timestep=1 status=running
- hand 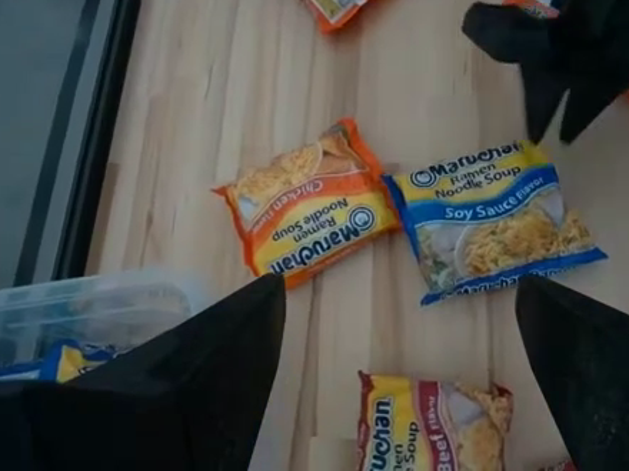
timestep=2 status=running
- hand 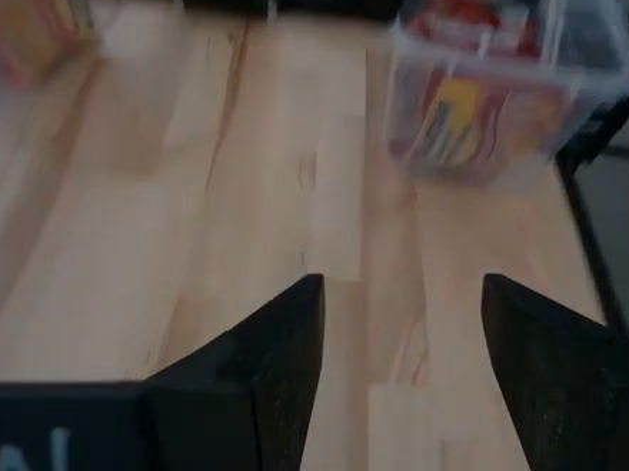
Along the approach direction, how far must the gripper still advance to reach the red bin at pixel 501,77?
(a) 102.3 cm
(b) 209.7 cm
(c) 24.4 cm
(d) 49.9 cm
c

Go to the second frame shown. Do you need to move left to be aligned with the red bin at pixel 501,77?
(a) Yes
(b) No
b

